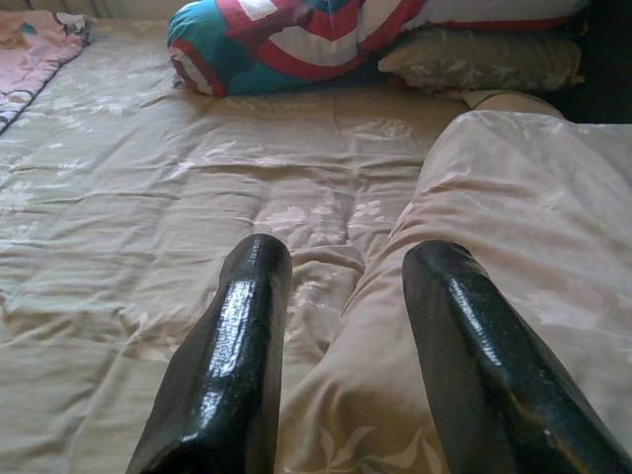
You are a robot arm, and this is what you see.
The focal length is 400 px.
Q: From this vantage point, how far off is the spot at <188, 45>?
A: 82.2 centimetres
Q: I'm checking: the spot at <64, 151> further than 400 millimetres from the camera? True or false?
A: true
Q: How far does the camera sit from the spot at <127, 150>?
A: 74.2 centimetres
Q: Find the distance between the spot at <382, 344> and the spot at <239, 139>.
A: 57.6 centimetres
